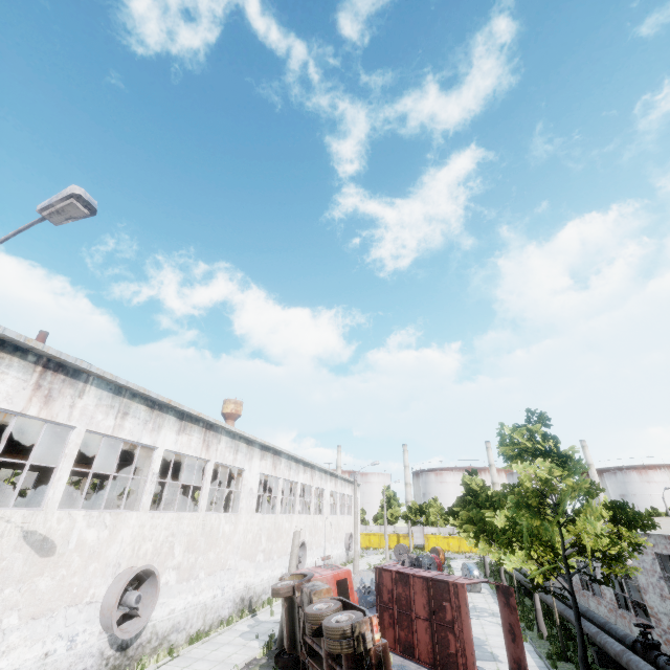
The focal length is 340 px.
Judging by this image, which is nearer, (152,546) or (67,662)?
(67,662)

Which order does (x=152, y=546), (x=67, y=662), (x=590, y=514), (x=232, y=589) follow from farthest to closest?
(x=232, y=589), (x=152, y=546), (x=590, y=514), (x=67, y=662)

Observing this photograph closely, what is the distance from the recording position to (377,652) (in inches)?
377

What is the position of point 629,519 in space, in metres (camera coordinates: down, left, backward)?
(6.77, -10.79, -12.27)

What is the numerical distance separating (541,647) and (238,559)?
1648cm

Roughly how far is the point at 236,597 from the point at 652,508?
80.6 m

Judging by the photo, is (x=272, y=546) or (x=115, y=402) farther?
(x=272, y=546)

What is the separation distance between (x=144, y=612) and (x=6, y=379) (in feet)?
34.1

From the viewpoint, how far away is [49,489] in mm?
11000

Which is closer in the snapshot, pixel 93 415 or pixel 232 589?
pixel 93 415

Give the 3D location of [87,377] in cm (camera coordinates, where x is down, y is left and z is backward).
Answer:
(158, 922, -1248)

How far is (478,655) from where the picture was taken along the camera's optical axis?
594 inches

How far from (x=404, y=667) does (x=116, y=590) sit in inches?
463

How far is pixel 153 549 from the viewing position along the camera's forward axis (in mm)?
14477

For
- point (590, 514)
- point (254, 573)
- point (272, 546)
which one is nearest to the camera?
point (590, 514)

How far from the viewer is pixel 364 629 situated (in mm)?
9695

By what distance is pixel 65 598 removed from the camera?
1095cm

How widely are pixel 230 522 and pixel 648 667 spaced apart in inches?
739

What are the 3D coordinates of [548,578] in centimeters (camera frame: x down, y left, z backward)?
(970, -849, -1334)

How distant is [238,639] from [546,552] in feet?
48.7

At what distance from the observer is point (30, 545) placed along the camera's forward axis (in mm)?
10195

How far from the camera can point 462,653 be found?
12.7 meters

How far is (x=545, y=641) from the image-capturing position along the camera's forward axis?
17109mm
